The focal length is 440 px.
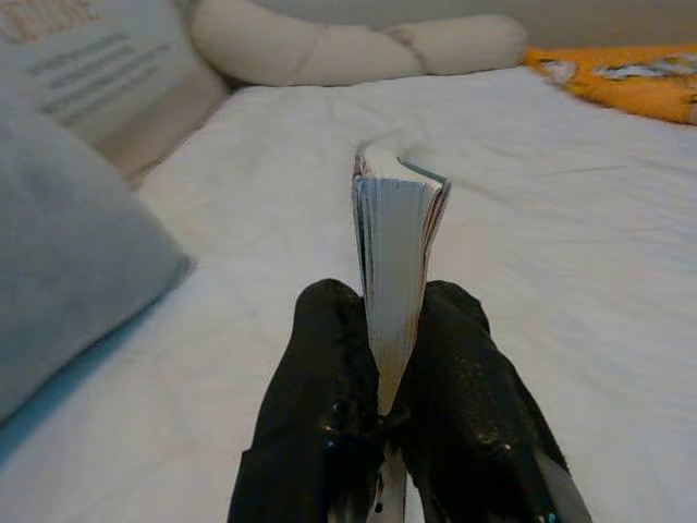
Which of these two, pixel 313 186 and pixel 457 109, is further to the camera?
pixel 457 109

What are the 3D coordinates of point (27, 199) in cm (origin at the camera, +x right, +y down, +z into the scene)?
(-20.9, -3.8, 29.2)

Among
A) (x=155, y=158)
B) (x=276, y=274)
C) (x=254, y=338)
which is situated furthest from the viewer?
(x=155, y=158)

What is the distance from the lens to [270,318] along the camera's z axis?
0.377 meters

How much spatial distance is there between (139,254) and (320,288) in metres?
0.329

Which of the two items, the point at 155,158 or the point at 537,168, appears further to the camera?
the point at 155,158

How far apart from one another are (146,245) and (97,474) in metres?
0.178

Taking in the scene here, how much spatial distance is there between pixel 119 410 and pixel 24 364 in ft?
0.216

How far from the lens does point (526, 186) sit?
54.6cm

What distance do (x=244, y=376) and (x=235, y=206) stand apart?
0.278 m

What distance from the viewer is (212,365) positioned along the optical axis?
1.109 ft

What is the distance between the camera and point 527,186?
0.545 m

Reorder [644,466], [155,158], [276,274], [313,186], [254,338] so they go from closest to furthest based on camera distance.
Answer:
[644,466]
[254,338]
[276,274]
[313,186]
[155,158]

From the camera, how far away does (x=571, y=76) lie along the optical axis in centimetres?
87.5

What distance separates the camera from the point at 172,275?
0.411 meters

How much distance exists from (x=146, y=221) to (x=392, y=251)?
36.9 centimetres

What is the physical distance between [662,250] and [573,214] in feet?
0.306

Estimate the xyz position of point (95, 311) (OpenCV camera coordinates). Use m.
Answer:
(-0.183, 0.040, 0.325)

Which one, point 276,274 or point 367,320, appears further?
point 276,274

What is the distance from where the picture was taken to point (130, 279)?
0.356 m

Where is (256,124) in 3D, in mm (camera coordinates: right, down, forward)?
(-162, -244, 815)

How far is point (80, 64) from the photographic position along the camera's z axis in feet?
1.941

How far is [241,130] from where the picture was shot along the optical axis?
2.628ft
